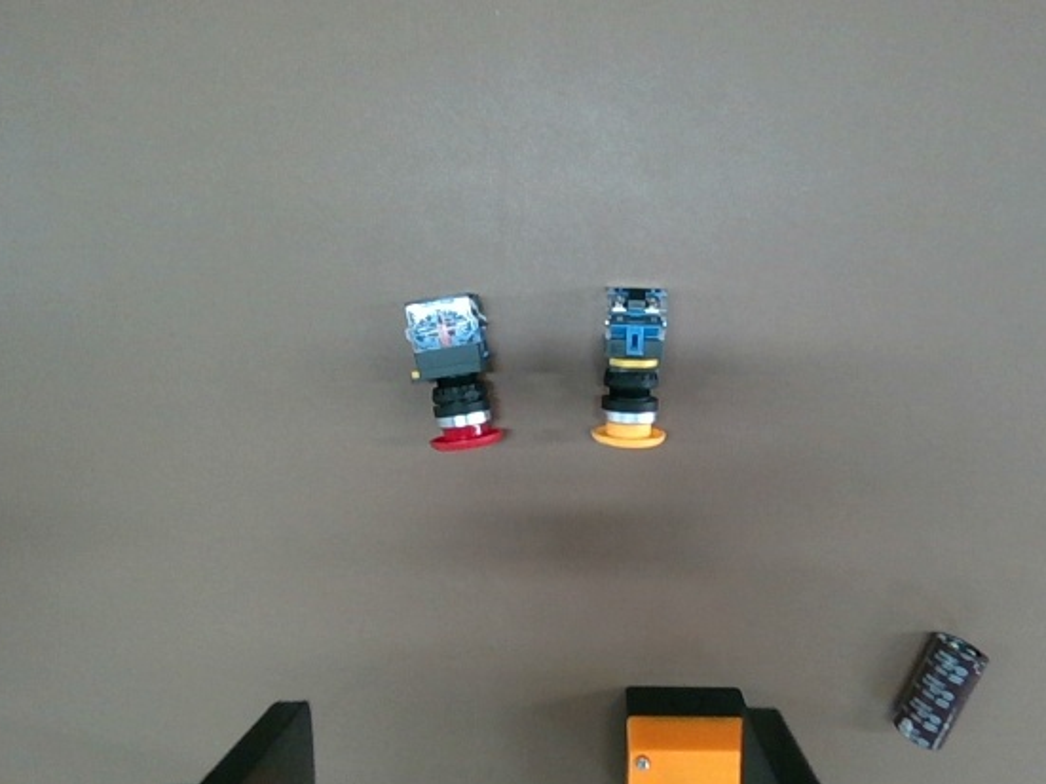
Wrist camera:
Q: If I poke the small black cylinder at x=940, y=691 on its left side, will it slide toward the centre of the photo?
A: No
Q: Moving the small black cylinder at x=940, y=691 which way, left or right, would make it less off-centre in the picture?
A: Left
